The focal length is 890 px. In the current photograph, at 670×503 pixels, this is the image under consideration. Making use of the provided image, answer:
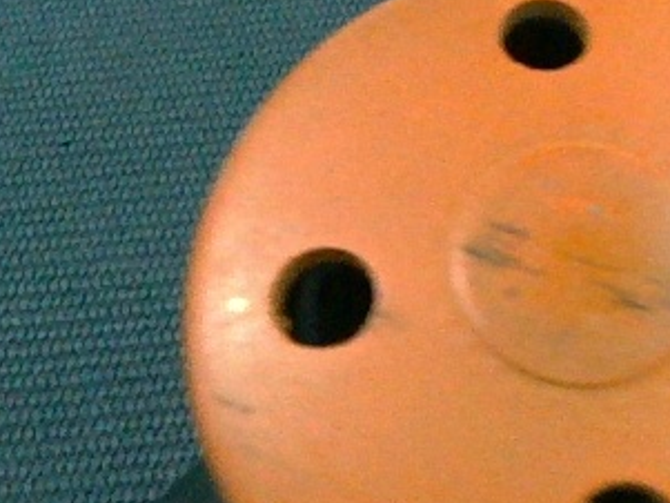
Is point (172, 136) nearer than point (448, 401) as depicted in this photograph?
No

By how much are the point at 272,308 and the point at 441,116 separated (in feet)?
0.062

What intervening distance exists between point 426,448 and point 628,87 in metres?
0.031

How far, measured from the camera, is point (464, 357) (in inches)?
2.48

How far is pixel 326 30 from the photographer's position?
0.158 meters

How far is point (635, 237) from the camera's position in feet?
0.205

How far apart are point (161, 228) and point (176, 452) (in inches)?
1.40

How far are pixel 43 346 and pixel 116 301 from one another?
0.47 inches

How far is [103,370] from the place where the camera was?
5.38 inches

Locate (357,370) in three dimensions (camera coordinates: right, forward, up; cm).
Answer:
(0.2, 6.4, -0.8)

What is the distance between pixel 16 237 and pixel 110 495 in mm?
45

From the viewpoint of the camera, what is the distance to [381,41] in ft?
0.227

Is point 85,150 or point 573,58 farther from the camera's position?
point 85,150

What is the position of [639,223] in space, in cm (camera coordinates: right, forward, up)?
(2.2, 6.3, 0.2)

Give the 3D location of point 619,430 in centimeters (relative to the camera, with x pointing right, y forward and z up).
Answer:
(2.0, 6.0, -1.2)

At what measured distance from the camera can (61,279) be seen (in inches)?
5.67

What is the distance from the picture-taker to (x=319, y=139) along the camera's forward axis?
0.068 m

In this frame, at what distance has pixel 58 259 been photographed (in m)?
0.146

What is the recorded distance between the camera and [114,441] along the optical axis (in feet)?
0.433

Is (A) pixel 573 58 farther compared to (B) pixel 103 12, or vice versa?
(B) pixel 103 12
